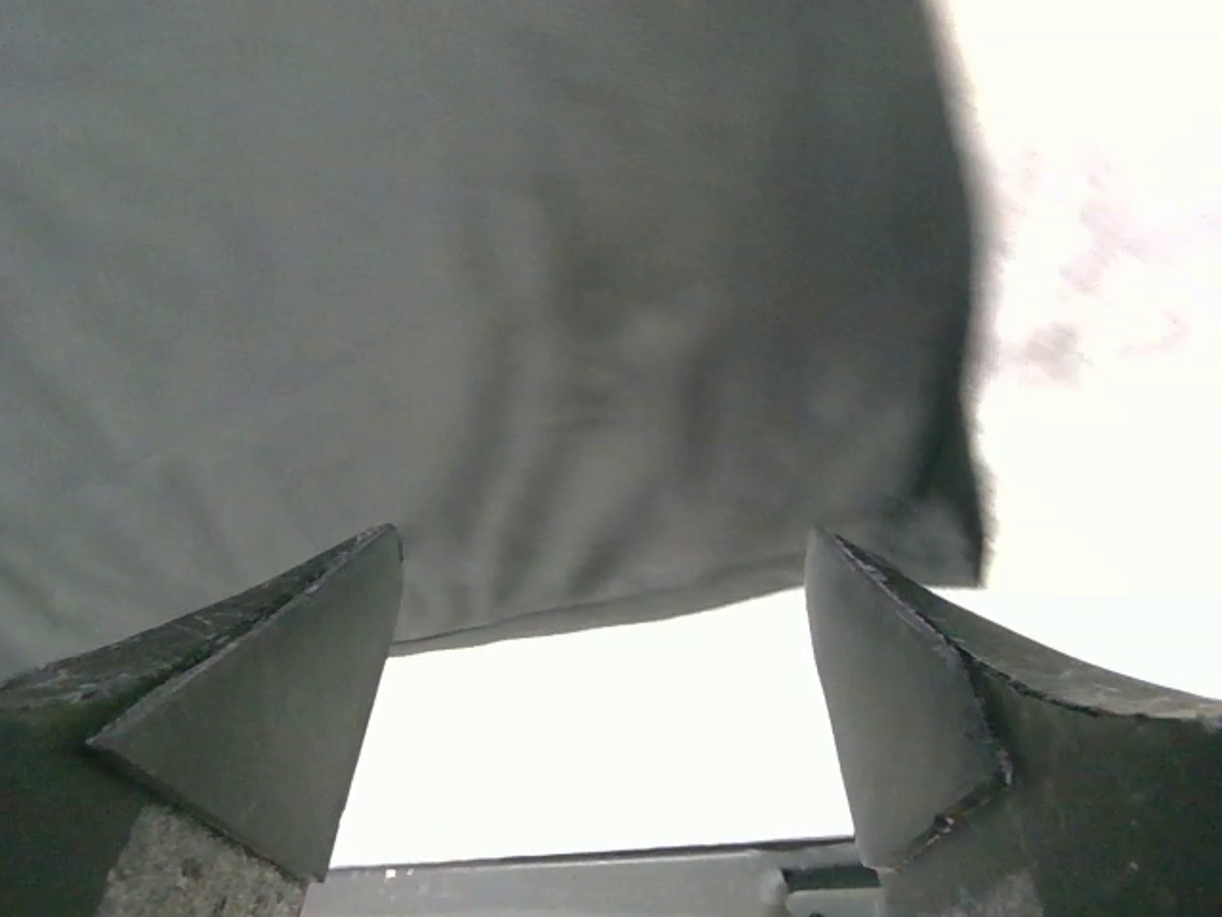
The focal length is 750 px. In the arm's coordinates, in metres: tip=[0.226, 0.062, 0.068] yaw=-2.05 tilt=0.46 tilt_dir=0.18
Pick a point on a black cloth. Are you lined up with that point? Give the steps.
Black cloth: at (583, 291)
Spot straight below the gripper: (672, 419)
Offset right in the picture ≈ -0.023 m
Offset up in the picture ≈ 0.032 m
Picture right, in the arm's axes = (cos(yaw), sin(yaw)) = (cos(-2.05), sin(-2.05)) = (-0.461, -0.887)
Picture up, in the arm's axes = (-sin(yaw), cos(yaw)) = (0.887, -0.461)
Move = offset right × picture right + offset up × picture up = -0.023 × (-0.461, -0.887) + 0.032 × (0.887, -0.461) = (0.039, 0.006) m
New position = tip + move = (0.226, 0.062) + (0.039, 0.006) = (0.265, 0.068) m
Distance to move = √(0.039² + 0.006²) = 0.039 m
Lined up (within 0.02 m)? 0.039 ≥ 0.02, so no
